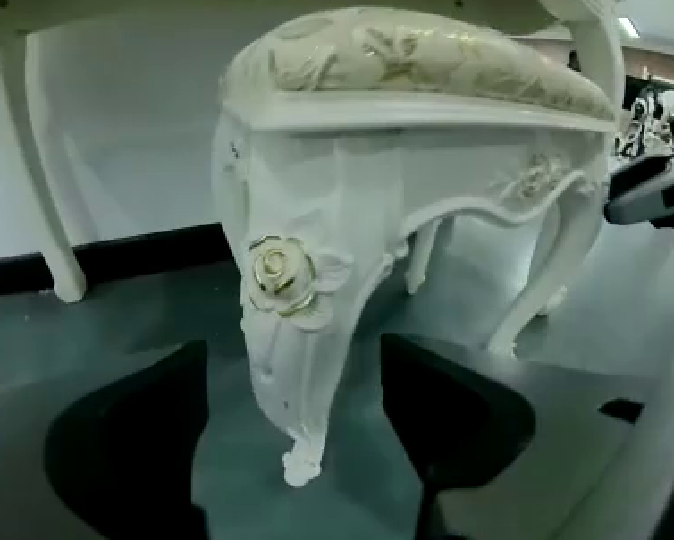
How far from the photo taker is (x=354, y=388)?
42.0 cm

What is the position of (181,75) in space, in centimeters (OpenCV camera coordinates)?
(-28.7, -35.9, 36.8)

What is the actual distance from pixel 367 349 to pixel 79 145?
671mm

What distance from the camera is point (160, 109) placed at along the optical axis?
1.268 ft

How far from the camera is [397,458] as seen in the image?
1.099ft

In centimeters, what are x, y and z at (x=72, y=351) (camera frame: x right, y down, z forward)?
(-53.2, 20.1, 40.7)

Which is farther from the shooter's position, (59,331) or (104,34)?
(59,331)

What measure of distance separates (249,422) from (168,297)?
0.331 m

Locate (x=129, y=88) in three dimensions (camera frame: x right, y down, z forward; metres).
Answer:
(-0.379, -0.324, 0.333)

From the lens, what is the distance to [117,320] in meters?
0.467

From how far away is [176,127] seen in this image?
421 mm

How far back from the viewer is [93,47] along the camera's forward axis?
25.5cm

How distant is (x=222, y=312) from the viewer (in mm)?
515

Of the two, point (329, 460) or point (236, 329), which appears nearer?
point (329, 460)

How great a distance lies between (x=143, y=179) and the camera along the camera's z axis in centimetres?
45.0

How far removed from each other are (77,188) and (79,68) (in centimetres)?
24.6

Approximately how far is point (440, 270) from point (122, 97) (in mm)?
768

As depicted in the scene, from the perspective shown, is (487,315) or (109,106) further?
(487,315)

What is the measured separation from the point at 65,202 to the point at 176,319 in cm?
34.7

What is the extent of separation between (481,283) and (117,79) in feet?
2.844

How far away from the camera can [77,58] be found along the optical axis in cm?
24.9
